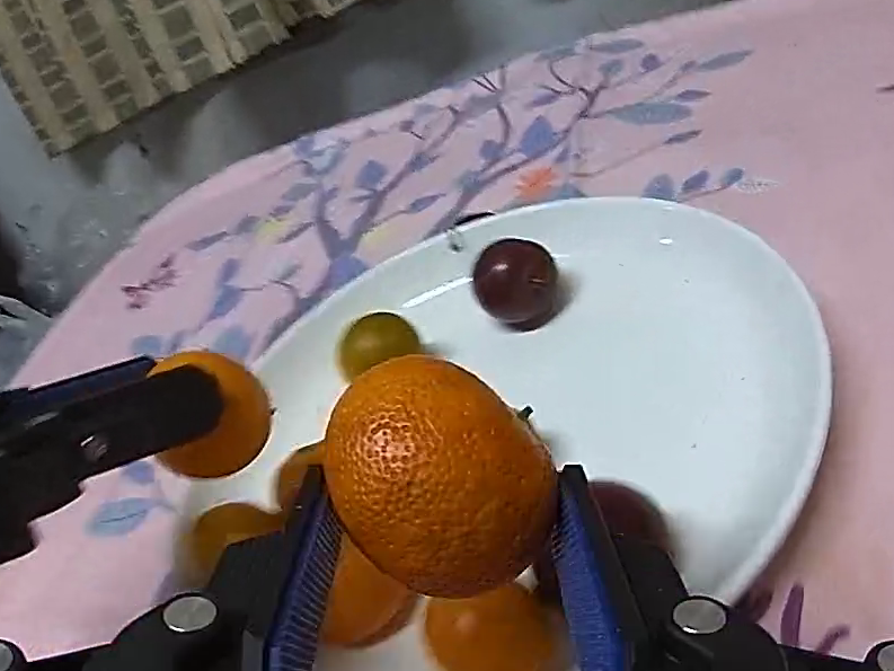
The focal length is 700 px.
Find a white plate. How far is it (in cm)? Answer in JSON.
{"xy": [678, 373], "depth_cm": 24.7}
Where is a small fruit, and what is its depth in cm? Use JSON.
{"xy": [232, 444], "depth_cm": 18.9}
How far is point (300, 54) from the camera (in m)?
1.049
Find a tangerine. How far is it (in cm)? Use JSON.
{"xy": [440, 479], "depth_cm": 10.4}
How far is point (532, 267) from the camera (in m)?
0.295
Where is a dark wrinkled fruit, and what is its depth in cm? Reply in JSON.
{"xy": [514, 271], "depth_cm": 29.6}
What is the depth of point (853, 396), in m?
0.205
